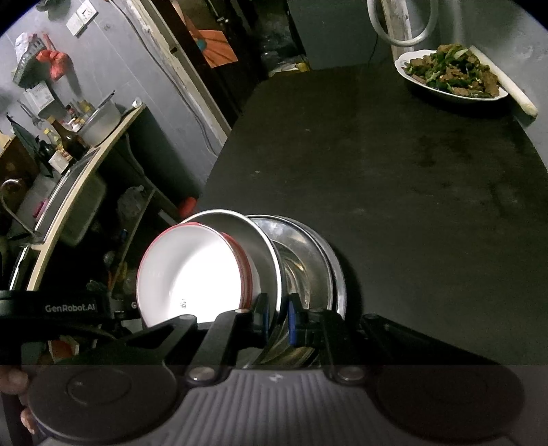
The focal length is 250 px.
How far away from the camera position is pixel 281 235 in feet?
0.65

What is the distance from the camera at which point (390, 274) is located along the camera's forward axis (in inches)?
7.89

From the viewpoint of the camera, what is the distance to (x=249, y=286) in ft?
0.46

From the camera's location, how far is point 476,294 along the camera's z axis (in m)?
0.16

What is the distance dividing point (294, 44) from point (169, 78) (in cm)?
98.4

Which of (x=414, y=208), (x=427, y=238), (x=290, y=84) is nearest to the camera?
(x=427, y=238)

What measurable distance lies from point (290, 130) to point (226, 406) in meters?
0.37

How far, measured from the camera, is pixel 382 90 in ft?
1.13

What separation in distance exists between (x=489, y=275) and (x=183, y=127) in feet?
3.59

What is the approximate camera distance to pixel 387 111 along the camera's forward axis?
12.23 inches

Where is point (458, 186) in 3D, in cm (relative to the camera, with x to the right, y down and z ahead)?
(19.3, -5.4, 21.5)

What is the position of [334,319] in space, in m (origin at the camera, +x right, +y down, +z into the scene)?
(0.022, 0.031, 0.090)

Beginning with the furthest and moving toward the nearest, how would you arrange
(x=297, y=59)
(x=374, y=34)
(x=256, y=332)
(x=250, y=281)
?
(x=297, y=59) → (x=374, y=34) → (x=250, y=281) → (x=256, y=332)

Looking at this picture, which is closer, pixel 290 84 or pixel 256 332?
pixel 256 332

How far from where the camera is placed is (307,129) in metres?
0.34

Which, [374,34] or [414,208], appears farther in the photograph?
[374,34]

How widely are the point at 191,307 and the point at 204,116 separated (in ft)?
3.06

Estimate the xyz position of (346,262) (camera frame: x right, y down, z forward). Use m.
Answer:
(0.062, 0.023, 0.221)

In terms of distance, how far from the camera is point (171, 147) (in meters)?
1.06

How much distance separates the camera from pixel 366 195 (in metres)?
0.25

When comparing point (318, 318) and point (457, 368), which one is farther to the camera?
point (318, 318)

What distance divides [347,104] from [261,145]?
0.15m

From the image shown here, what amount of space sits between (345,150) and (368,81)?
201mm
